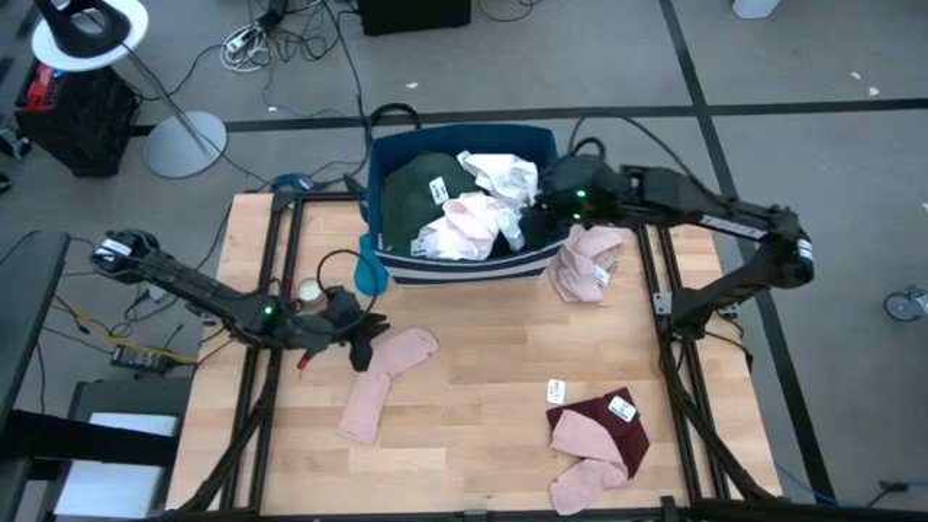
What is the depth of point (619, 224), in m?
0.673
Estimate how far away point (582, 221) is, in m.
0.721
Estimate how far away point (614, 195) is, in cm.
64.1
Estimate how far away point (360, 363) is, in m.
0.838
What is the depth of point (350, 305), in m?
0.837
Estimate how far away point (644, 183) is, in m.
0.635
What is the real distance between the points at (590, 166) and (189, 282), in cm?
65.4
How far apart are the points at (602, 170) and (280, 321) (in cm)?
57.9
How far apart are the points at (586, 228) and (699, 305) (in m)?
0.319
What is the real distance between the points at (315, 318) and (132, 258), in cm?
31.8
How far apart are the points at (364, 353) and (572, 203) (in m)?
0.444
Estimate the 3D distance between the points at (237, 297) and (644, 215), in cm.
66.3
